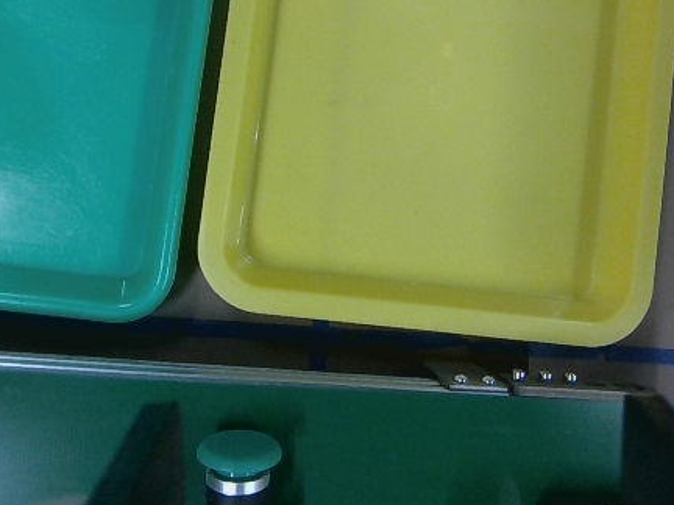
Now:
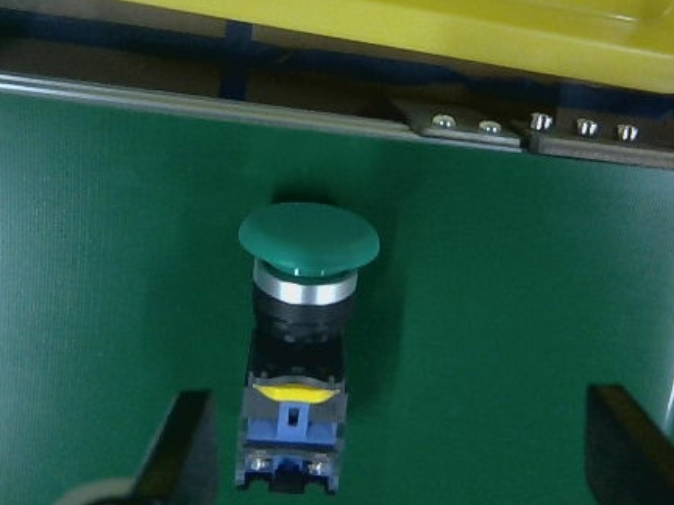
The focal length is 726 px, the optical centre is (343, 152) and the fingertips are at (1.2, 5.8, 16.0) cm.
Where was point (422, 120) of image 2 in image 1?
[447, 378]
